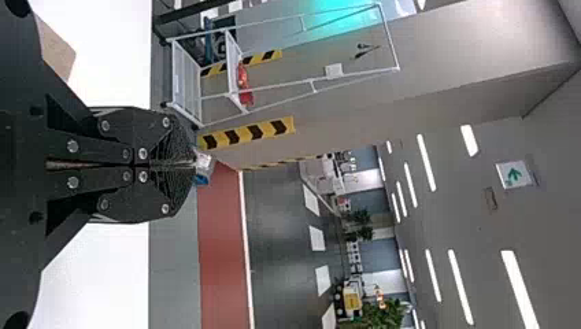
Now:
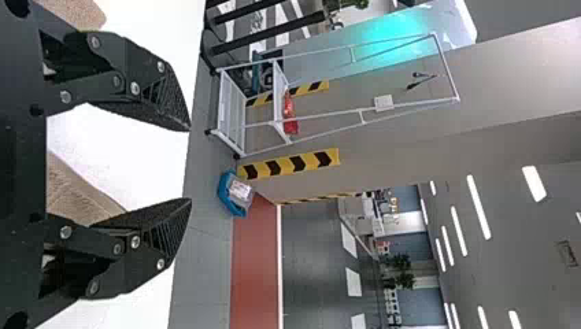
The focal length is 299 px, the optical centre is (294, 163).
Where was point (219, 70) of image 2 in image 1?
[170, 40]
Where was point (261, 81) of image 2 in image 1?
[214, 50]
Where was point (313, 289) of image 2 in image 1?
[277, 247]
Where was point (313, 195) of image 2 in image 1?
[272, 160]
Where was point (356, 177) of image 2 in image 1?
[312, 142]
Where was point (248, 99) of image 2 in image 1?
[202, 69]
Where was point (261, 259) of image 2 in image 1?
[226, 223]
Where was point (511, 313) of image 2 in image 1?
[450, 252]
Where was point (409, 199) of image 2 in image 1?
[367, 158]
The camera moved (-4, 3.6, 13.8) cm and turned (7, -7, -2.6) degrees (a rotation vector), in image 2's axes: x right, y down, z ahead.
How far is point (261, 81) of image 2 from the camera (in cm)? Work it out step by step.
In image 1: (214, 50)
Lens distortion: small
Corrected for the turn = (214, 50) rotated by (-7, 7, 2.6) degrees = (258, 90)
Disparity in y = 90 - 81 = 9 px, too small to triangulate
Estimated depth ~ 263.1 cm
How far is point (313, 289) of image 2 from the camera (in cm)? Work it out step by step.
In image 1: (277, 247)
Lens distortion: small
Corrected for the turn = (277, 247) rotated by (-7, 7, 2.6) degrees = (309, 288)
Disparity in x = 309 - 313 = -4 px, too small to triangulate
Estimated depth ~ 368.8 cm
